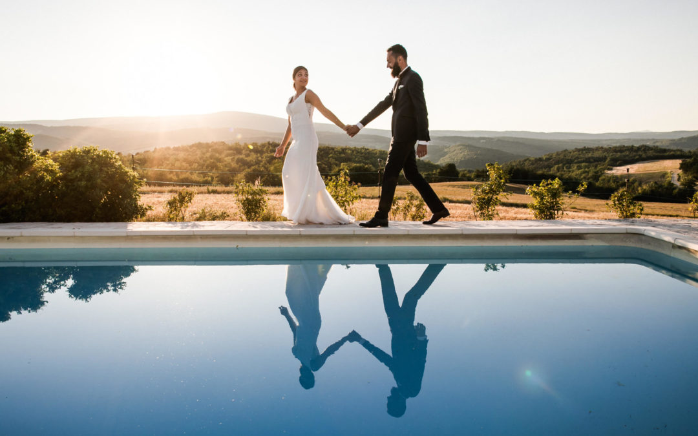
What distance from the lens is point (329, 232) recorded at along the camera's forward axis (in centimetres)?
464

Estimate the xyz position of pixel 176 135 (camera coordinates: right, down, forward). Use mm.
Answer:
(-20231, -9641, 51250)

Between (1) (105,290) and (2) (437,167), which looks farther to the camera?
(2) (437,167)

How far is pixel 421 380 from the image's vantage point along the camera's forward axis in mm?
2043

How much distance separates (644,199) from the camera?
32125 mm

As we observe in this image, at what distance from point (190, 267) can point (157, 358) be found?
6.75 ft

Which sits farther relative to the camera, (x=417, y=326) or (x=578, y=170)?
(x=578, y=170)

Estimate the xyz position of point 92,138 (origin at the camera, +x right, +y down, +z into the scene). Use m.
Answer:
(-32.18, -9.96, 54.66)

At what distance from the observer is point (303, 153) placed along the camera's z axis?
501cm

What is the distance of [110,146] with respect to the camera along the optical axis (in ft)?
167

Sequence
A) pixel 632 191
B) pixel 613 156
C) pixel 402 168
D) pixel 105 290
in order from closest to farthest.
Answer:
pixel 105 290 < pixel 402 168 < pixel 632 191 < pixel 613 156

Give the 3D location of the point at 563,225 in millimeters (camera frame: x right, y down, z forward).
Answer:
(2607, 94, 5293)

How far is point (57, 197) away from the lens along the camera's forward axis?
577 cm

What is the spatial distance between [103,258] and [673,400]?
473cm

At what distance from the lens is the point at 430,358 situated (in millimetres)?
2271

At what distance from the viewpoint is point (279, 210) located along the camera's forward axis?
8938 millimetres

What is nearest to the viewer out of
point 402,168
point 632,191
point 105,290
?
point 105,290

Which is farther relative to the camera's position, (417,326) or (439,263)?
(439,263)

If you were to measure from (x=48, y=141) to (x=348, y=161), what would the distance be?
1273 inches

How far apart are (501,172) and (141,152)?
40227 millimetres

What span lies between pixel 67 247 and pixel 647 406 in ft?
17.0

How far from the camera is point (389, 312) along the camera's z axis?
9.77 feet

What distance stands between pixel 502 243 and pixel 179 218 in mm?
4784
